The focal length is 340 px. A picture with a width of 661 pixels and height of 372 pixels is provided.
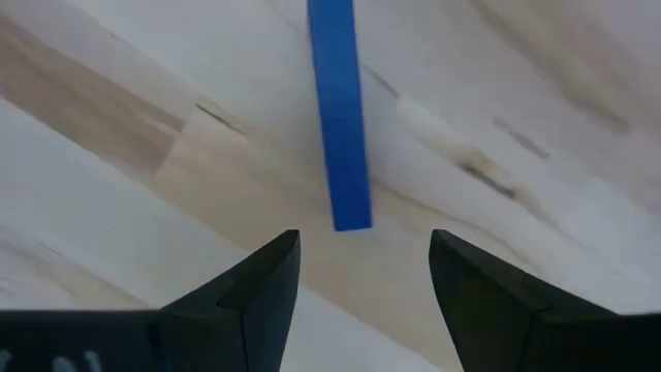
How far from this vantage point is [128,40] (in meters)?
0.122

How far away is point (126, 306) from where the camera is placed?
138mm

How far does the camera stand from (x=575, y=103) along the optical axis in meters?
0.134

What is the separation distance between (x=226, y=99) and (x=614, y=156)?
15.8cm

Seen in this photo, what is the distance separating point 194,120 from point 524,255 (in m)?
0.145

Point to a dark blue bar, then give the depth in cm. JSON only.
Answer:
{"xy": [339, 114], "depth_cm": 10.8}

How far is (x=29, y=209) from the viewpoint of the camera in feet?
0.426

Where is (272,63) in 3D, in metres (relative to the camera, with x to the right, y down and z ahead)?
(-0.024, -0.046, 0.126)

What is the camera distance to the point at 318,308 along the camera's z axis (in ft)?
0.468

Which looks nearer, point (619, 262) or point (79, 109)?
point (79, 109)

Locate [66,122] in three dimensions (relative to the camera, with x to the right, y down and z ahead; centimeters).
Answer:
(-10.1, -2.5, 12.5)

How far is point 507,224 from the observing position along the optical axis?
0.141 metres

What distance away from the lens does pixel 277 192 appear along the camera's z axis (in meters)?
0.134

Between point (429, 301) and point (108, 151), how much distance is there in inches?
5.59

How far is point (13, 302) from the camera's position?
0.444 feet

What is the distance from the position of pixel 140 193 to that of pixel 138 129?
2.5cm
